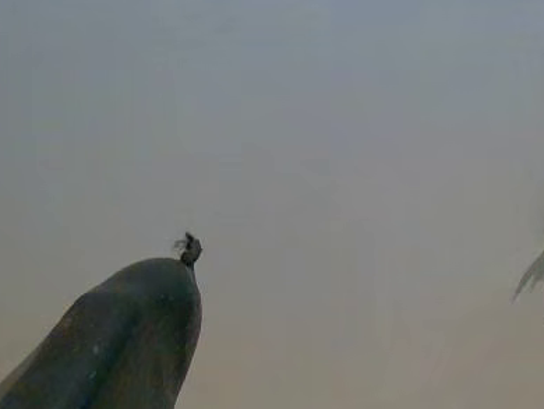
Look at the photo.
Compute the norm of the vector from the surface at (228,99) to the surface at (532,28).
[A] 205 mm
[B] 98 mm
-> [A] 205 mm
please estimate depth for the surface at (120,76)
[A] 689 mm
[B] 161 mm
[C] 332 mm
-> [C] 332 mm
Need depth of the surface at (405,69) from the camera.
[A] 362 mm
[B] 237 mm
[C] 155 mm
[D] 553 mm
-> [A] 362 mm
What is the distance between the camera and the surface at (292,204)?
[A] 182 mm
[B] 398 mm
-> [B] 398 mm
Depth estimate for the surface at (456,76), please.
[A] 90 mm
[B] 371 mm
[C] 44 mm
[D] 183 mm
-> [B] 371 mm
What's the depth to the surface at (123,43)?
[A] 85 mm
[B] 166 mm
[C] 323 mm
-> [C] 323 mm
